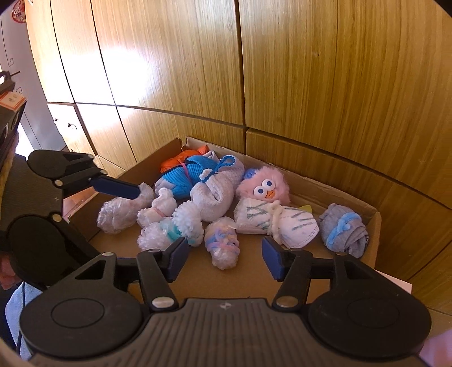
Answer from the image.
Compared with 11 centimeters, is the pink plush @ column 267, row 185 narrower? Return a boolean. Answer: true
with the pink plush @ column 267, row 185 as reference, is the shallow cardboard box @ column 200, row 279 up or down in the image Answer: down
